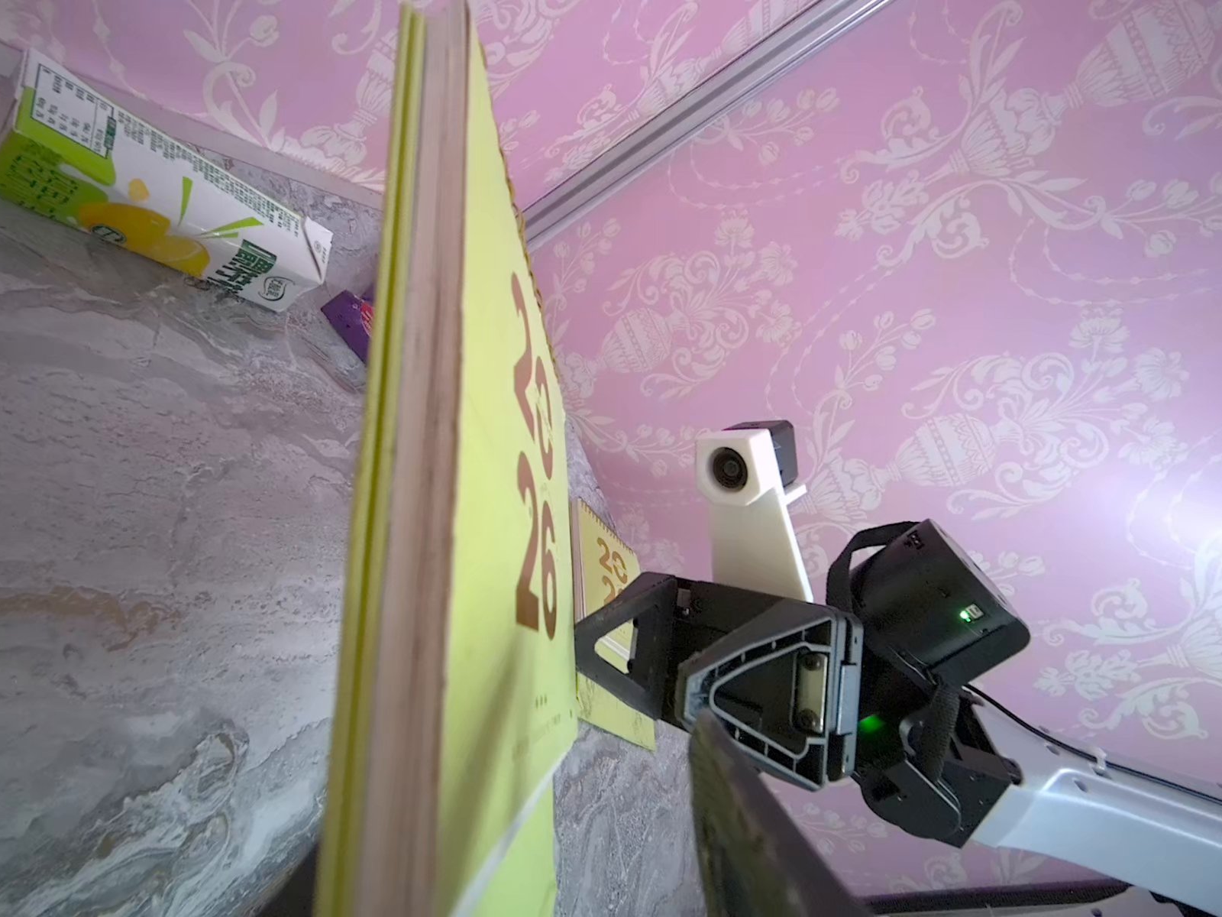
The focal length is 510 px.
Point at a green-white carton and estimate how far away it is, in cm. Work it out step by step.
Pixel: (150, 198)
Opposite edges: (128, 248), (188, 146)
Span in pixels = √((188 − 128)² + (248 − 146)²) = 118 px
Physical span ≈ 5.5 cm
Distance from the camera = focal length × physical span ÷ span in pixels = 510 × 5.5 ÷ 118 = 23.8 cm
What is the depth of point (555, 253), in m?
0.738
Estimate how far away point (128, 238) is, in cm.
24.8
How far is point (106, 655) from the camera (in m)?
0.195
